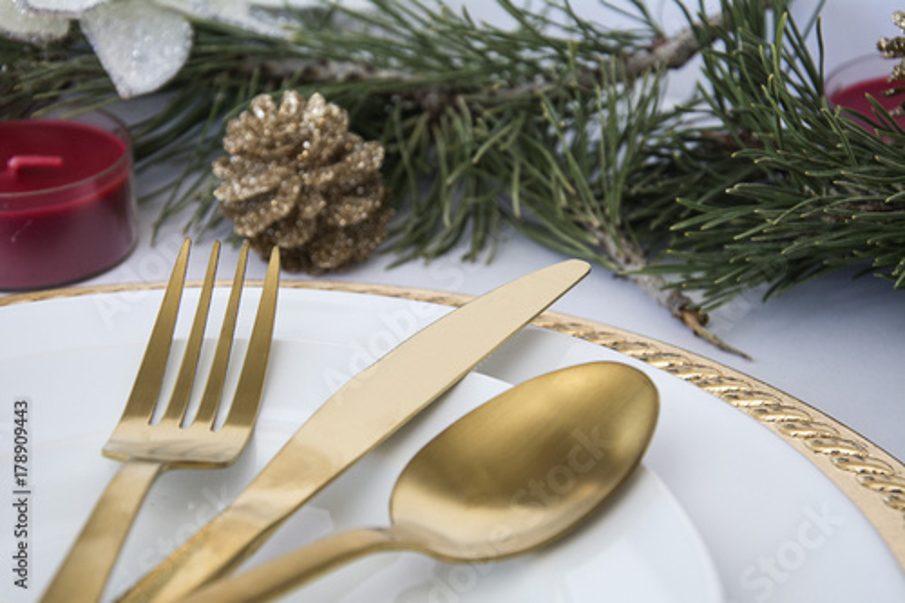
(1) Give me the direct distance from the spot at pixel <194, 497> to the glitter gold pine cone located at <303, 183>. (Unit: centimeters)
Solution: 17.0 centimeters
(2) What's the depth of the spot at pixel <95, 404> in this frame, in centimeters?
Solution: 34.2 centimeters
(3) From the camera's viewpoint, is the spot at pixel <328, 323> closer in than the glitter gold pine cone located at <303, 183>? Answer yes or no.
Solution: yes
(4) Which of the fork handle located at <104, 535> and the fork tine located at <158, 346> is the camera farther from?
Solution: the fork tine
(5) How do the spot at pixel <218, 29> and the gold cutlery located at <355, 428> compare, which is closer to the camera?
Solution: the gold cutlery located at <355, 428>
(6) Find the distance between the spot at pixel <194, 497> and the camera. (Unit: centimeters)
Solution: 32.8 centimeters
